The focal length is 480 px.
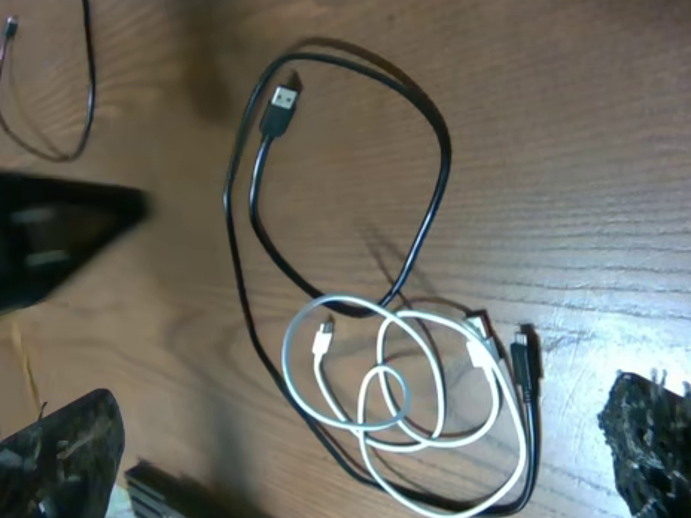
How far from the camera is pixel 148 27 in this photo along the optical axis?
0.377m

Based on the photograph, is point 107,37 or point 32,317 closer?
point 107,37

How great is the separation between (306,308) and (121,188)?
13.6cm

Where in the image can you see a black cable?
(443, 167)

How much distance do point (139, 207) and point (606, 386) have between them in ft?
0.824

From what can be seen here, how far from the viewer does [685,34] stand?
0.167 metres

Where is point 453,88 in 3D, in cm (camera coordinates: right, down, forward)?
(5.1, -8.1, 22.7)

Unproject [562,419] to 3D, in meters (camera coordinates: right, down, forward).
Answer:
(0.103, 0.076, 0.229)

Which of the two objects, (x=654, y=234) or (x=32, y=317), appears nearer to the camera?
(x=654, y=234)

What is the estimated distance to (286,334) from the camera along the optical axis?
348 millimetres

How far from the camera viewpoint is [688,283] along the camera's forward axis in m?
0.184

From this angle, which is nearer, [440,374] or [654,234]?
[654,234]

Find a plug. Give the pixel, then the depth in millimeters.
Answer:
(282, 107), 291 millimeters

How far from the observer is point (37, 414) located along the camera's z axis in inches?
32.62

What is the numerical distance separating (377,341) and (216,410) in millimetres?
219

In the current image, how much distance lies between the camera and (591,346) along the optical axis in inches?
8.38

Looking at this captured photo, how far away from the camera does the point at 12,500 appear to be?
6.8cm

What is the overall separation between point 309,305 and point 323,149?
0.104 metres

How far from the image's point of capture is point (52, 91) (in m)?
0.517
